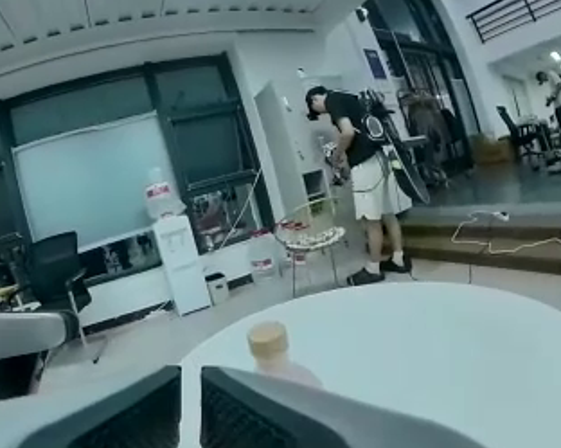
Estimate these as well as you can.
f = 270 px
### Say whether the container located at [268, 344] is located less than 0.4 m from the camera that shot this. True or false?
true

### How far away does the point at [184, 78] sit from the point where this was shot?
2.8 m

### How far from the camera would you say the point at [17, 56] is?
1.5 m

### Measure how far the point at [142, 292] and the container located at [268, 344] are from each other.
2.5 m

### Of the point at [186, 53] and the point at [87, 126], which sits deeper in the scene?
the point at [186, 53]

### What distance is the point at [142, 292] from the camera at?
2.3 m

